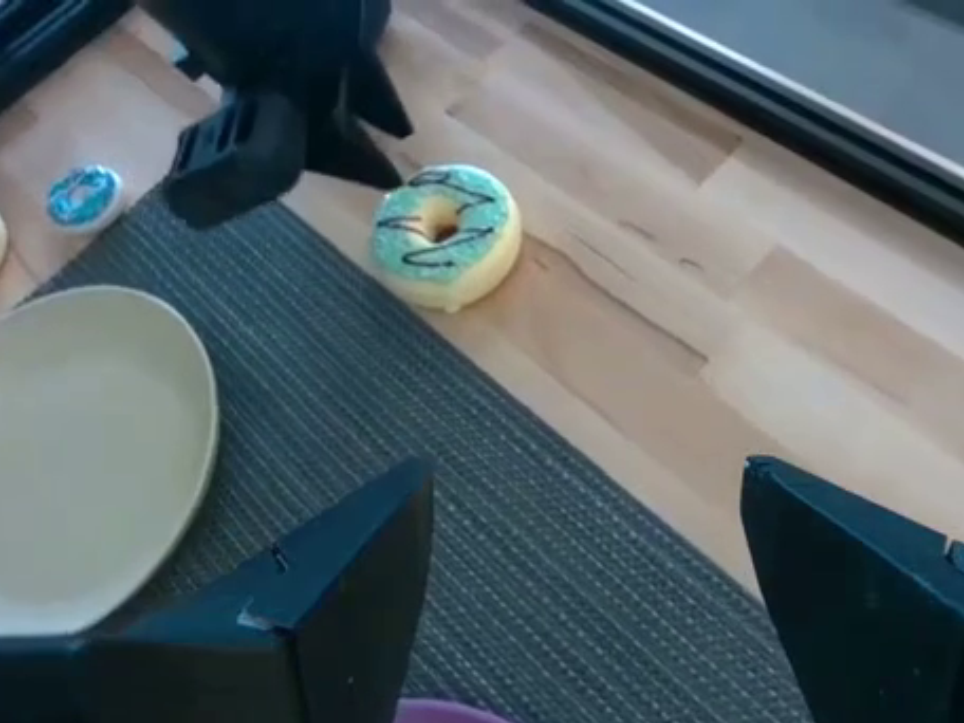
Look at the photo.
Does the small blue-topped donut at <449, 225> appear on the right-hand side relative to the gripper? no
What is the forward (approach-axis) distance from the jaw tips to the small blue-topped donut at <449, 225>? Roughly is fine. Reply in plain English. Still 283 mm.
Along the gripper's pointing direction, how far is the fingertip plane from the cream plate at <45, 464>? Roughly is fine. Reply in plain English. Approx. 235 mm.
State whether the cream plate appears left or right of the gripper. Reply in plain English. Confirmed: left.
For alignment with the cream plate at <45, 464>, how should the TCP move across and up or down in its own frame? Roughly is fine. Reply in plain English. The gripper should go 277 mm left and 116 mm down.
